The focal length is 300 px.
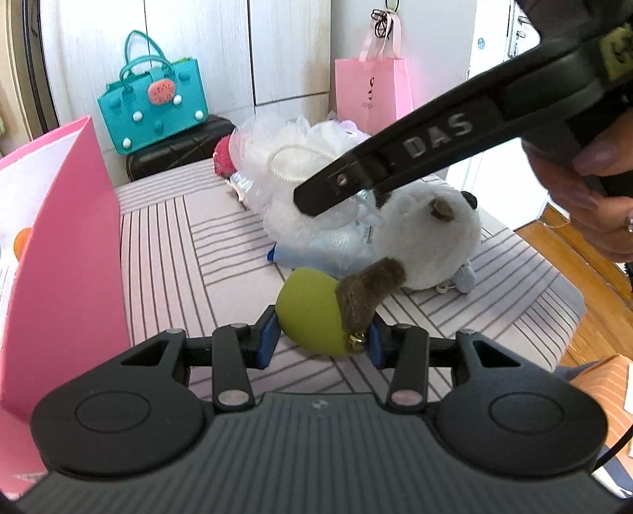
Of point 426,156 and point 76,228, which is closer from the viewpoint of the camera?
point 426,156

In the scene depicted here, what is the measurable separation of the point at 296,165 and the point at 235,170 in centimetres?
17.7

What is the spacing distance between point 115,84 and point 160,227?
754mm

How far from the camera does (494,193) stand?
0.96 m

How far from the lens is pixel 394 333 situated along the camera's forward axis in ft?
0.36

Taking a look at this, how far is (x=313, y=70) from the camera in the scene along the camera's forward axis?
40.89 inches

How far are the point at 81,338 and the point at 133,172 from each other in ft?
2.50

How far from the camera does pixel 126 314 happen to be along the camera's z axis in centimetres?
17.9

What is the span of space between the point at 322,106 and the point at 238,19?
0.53 metres

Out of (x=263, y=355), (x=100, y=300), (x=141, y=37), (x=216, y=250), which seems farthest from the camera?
(x=141, y=37)

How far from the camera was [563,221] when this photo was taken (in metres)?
1.22

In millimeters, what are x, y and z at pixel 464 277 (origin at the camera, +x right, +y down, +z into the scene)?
(104, 24, 192)

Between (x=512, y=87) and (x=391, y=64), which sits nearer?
(x=512, y=87)

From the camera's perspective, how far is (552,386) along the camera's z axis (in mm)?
49

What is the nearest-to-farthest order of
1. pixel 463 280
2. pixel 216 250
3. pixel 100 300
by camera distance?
pixel 100 300 → pixel 463 280 → pixel 216 250

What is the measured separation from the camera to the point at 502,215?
1.10 meters

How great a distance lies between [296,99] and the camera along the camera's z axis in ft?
3.56

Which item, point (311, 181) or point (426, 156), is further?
point (311, 181)

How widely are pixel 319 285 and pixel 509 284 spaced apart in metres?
0.17

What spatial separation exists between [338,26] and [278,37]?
25.5cm

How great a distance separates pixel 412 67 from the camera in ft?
2.40

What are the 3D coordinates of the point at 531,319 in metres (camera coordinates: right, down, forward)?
(0.164, 0.058, 0.178)

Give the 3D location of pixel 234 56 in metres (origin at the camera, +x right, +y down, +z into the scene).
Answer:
(-0.289, -0.646, 0.841)
